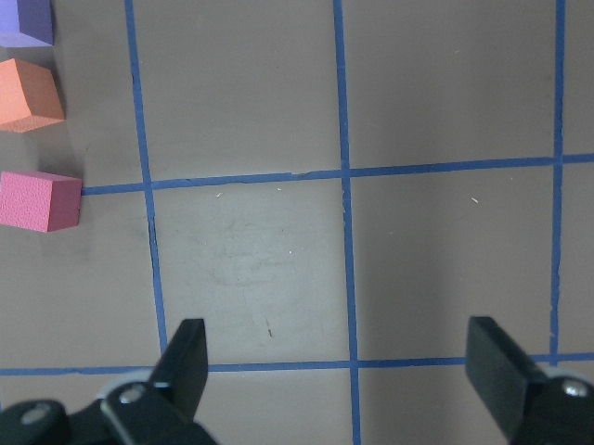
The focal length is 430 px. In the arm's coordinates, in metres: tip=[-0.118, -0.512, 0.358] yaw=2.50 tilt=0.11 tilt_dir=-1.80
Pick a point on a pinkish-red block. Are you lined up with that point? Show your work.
Pinkish-red block: at (40, 201)
Going straight down, the gripper lands at: (335, 221)
Offset right in the picture: about -0.323 m
Offset up in the picture: about 0.033 m
Picture right, in the arm's axes = (cos(yaw), sin(yaw)) = (cos(2.50), sin(2.50)) = (-0.801, 0.598)
Picture up, in the arm's axes = (-sin(yaw), cos(yaw)) = (-0.598, -0.801)
Move = offset right * picture right + offset up * picture up = -0.323 * (-0.801, 0.598) + 0.033 * (-0.598, -0.801) = (0.239, -0.220) m
Goal = tip + move = (-0.118, -0.512) + (0.239, -0.220) = (0.121, -0.732) m
Length of the move = sqrt(0.239^2 + (-0.220)^2) = 0.325 m
Lined up (within 0.02 m)? 0.325 >= 0.02, so no
